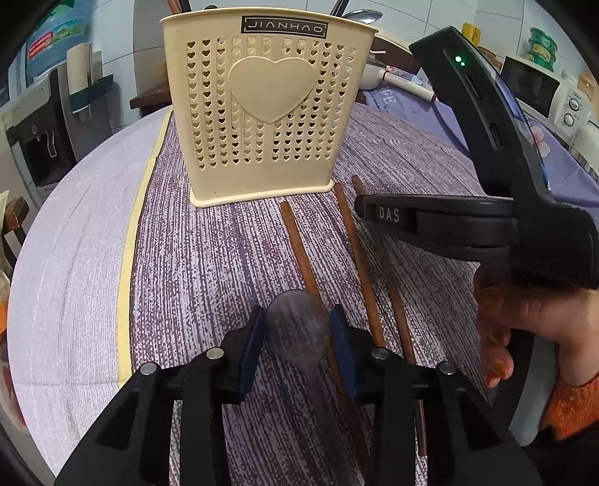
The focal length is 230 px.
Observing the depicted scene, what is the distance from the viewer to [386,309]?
14.0 cm

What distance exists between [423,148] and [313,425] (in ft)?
1.401

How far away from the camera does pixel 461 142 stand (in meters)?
0.507

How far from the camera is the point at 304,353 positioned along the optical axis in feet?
0.375

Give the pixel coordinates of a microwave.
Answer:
(543, 90)

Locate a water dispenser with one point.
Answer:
(37, 122)

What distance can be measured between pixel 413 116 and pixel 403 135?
32.4 cm

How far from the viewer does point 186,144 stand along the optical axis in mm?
134

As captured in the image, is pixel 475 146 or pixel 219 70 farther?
pixel 219 70

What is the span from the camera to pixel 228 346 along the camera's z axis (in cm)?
8.5

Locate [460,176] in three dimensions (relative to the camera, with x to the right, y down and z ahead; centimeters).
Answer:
(26.7, -12.5, 29.7)

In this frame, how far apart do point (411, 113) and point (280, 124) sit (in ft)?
2.129

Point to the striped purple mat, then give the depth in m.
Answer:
(210, 261), 0.148 m

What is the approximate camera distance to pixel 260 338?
0.333 feet

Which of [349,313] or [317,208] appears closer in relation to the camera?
[349,313]

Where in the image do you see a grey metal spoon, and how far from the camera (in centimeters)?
[295, 336], 11.8 centimeters

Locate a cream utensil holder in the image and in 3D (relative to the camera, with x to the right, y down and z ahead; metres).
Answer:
[269,111], at (-0.020, -0.094, 0.133)

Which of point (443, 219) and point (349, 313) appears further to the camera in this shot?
point (349, 313)

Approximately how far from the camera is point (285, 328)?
0.391ft

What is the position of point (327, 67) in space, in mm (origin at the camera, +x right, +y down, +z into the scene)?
(19, -121, 114)

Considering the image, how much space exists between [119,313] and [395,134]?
454 millimetres

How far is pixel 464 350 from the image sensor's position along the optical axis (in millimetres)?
122
